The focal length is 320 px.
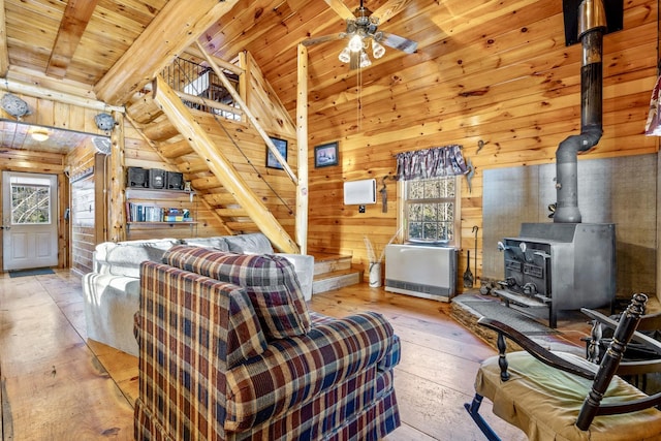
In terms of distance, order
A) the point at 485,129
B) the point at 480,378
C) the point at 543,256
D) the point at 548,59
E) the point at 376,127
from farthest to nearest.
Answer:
the point at 376,127 → the point at 485,129 → the point at 548,59 → the point at 543,256 → the point at 480,378

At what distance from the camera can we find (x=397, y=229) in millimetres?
4715

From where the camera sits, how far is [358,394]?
1407mm

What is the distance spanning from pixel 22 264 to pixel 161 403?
7620 millimetres

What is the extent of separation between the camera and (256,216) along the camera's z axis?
3883mm

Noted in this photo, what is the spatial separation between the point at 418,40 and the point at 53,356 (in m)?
4.72

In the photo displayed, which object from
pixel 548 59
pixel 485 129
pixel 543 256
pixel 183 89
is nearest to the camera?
pixel 543 256

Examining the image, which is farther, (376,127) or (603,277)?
(376,127)

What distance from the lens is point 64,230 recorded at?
692 centimetres

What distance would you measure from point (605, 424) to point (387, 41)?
9.95ft

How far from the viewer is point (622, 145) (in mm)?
2957

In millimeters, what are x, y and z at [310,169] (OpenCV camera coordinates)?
(-376, -946, 5891)

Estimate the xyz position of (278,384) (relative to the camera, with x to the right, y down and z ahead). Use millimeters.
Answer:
(-171, 538, 1033)

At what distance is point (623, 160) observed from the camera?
2932mm

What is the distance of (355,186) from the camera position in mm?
5059

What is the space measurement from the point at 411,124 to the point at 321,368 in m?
4.00

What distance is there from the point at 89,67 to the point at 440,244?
4.60 meters

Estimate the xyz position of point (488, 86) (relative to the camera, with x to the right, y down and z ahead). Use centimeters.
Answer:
(184, -157, 368)

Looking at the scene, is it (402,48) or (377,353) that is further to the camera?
(402,48)

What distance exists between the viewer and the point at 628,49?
2.83 m

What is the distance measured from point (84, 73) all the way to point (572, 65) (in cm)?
516

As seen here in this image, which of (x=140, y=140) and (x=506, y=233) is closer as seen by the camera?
(x=506, y=233)

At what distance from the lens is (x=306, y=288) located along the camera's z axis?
4.04 m
